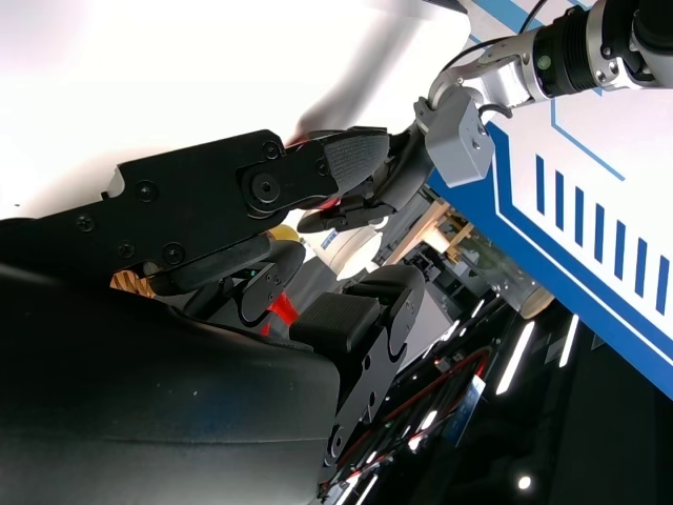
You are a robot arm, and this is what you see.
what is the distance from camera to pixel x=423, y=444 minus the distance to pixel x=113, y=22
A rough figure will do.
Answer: ~3814 mm.
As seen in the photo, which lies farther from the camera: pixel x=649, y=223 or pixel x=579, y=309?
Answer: Pixel x=579, y=309.
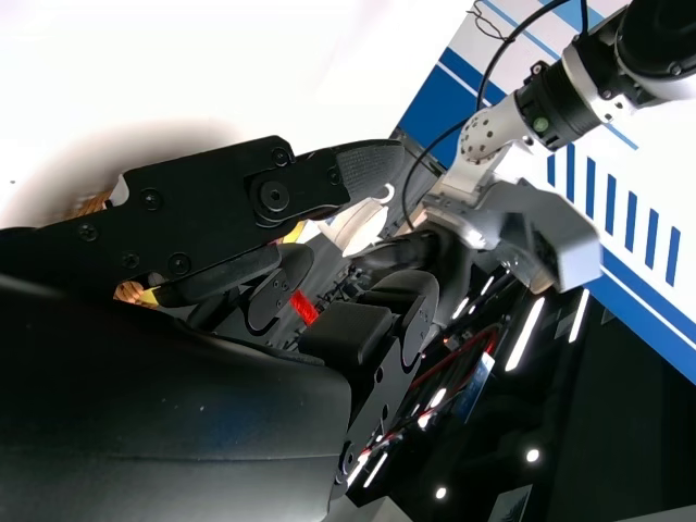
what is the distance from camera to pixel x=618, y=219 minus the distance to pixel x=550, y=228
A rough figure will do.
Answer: ~761 mm.
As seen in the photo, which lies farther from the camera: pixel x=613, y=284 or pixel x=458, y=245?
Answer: Pixel x=613, y=284.
